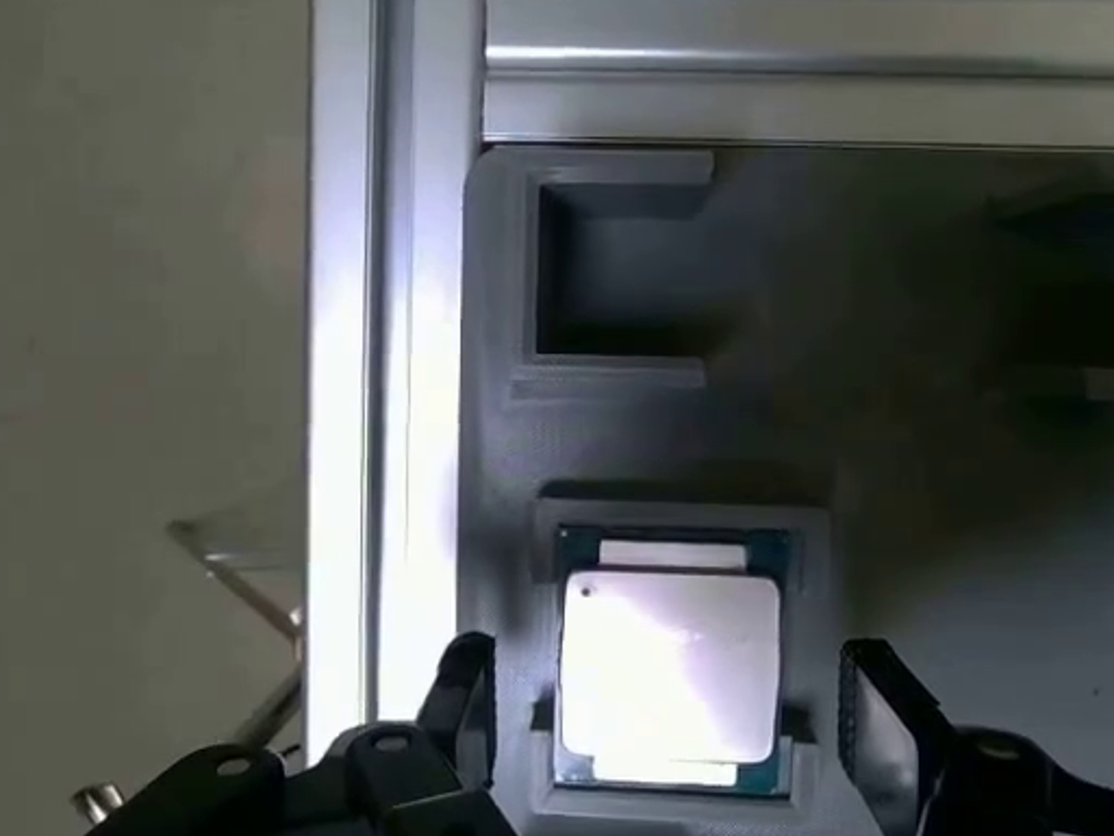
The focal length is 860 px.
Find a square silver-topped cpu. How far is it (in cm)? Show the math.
Position in the image: (667, 654)
Edge pixels: (560, 664), (778, 669)
Span in the image = √((778 - 560)² + (669 - 664)²) = 218 px
Real span ≈ 4.1 cm
Distance from the camera = focal length × real span / span in the image = 860 × 4.1 / 218 = 16.2 cm
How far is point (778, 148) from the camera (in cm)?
17.0
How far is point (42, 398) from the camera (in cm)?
100.6
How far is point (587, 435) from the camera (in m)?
0.174
